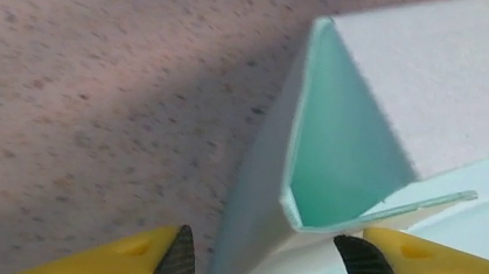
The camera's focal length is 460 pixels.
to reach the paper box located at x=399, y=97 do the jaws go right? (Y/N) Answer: Y
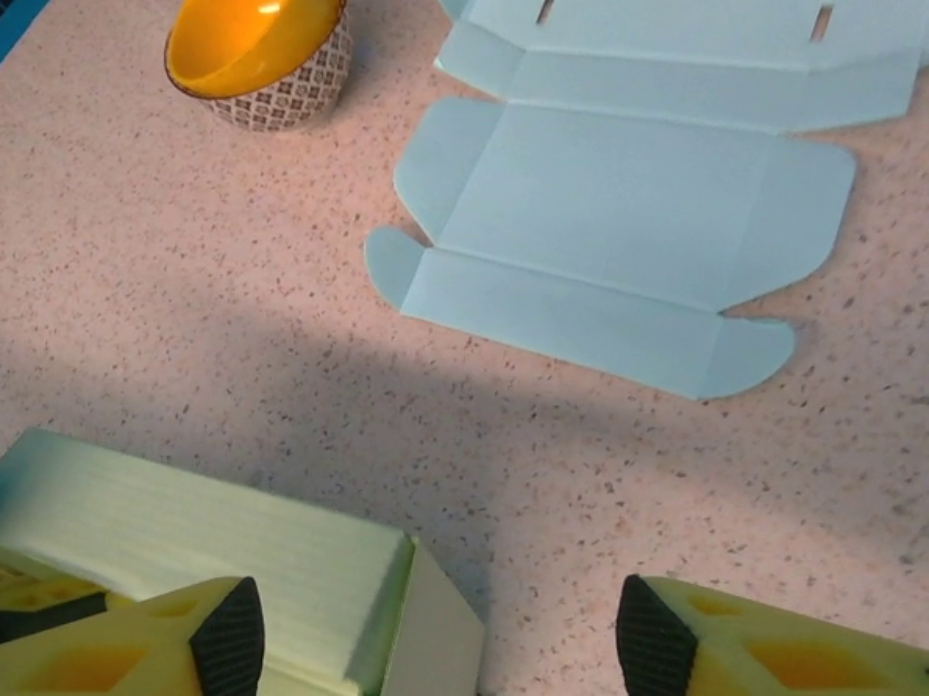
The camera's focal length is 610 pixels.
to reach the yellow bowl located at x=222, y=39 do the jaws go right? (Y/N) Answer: N
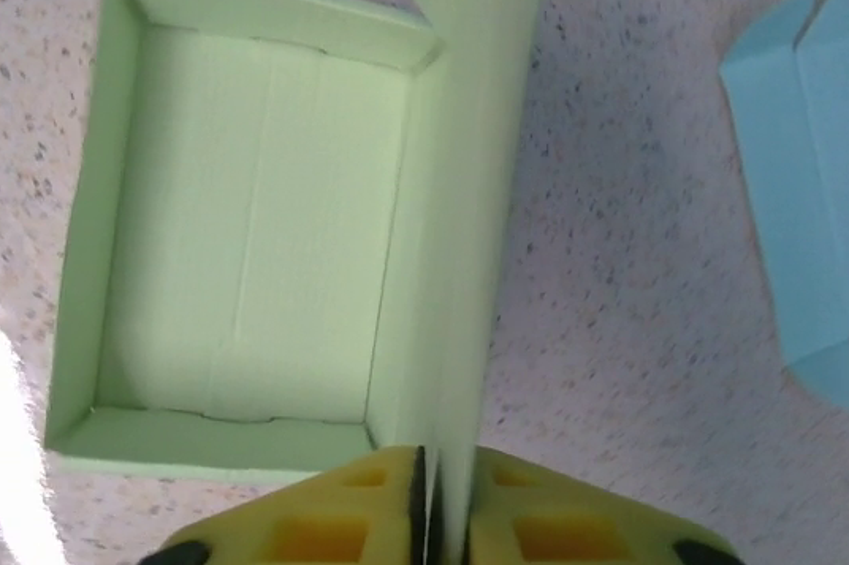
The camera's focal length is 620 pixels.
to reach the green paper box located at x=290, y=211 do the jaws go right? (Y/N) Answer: N
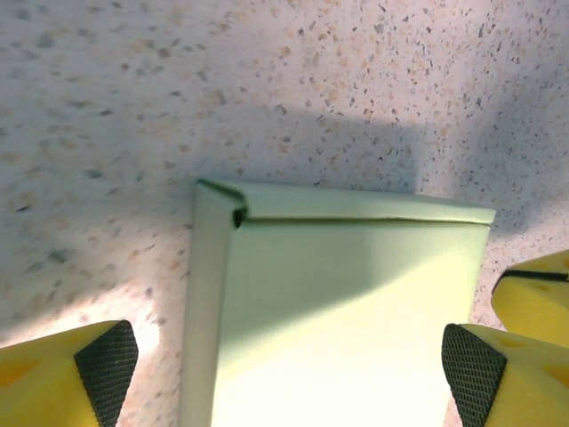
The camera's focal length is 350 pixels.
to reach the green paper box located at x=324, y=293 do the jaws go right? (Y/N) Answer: Y
